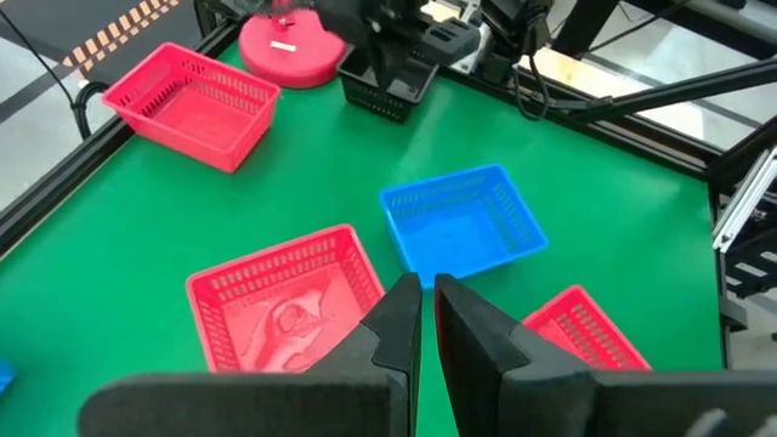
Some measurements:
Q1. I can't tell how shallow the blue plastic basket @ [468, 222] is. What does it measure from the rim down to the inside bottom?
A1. ~2.2 inches

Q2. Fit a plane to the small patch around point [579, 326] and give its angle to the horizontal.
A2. ~76°

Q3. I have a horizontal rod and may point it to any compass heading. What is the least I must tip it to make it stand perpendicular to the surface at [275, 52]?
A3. ~86°

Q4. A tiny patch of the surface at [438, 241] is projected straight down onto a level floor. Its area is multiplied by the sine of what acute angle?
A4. ~90°

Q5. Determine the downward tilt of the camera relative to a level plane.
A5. ~59°

